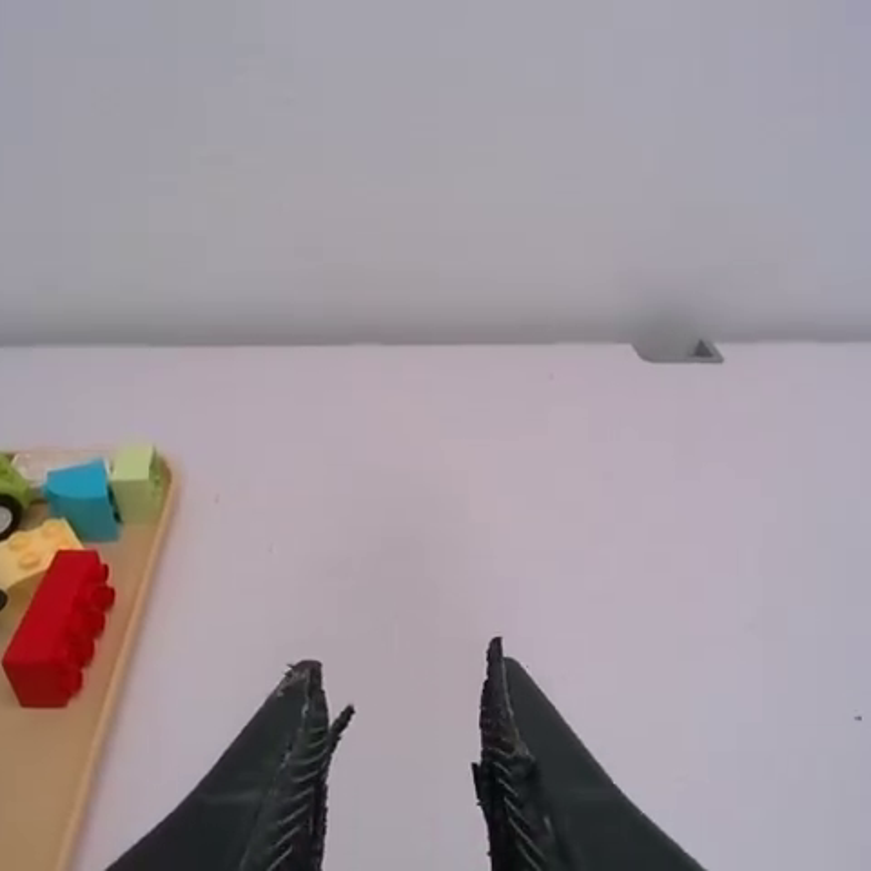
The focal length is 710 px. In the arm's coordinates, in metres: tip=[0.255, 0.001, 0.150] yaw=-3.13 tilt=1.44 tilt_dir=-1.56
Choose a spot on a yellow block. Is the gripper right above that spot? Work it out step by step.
Yellow block: at (15, 561)
Spot straight below the gripper: below the picture
Offset right in the picture: about -0.186 m
Offset up in the picture: about 0.194 m
Picture right, in the arm's axes = (cos(yaw), sin(yaw)) = (cos(-3.13), sin(-3.13)) = (-1.000, -0.012)
Picture up, in the arm's axes = (-sin(yaw), cos(yaw)) = (0.012, -1.000)
Move = offset right * picture right + offset up * picture up = -0.186 * (-1.000, -0.012) + 0.194 * (0.012, -1.000) = (0.188, -0.192) m
New position = tip + move = (0.255, 0.001) + (0.188, -0.192) = (0.443, -0.191) m
Distance to move = sqrt(0.188^2 + (-0.192)^2) = 0.269 m
Lined up (within 0.02 m)? 0.269 >= 0.02, so no
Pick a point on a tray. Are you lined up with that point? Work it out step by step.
Tray: at (0, 802)
Spot straight below the gripper: below the picture
Offset right in the picture: about -0.152 m
Offset up in the picture: about 0.088 m
Picture right, in the arm's axes = (cos(yaw), sin(yaw)) = (cos(-3.13), sin(-3.13)) = (-1.000, -0.012)
Picture up, in the arm's axes = (-sin(yaw), cos(yaw)) = (0.012, -1.000)
Move = offset right * picture right + offset up * picture up = -0.152 * (-1.000, -0.012) + 0.088 * (0.012, -1.000) = (0.153, -0.086) m
New position = tip + move = (0.255, 0.001) + (0.153, -0.086) = (0.408, -0.085) m
Distance to move = sqrt(0.153^2 + (-0.086)^2) = 0.176 m
Lined up (within 0.02 m)? 0.176 >= 0.02, so no
